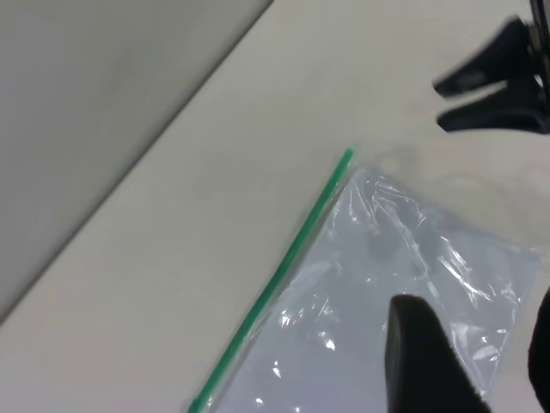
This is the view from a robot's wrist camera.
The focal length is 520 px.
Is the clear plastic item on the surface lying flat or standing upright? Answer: It is lying flat on the surface.
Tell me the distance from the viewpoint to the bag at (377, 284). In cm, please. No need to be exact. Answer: Roughly 52 cm from the viewpoint.
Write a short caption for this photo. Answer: Clear plastic bag with a green edge on a pale surface
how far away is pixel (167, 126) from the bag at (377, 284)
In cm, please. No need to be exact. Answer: Approximately 29 cm.
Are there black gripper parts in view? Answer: Yes, on the right side and at the bottom.
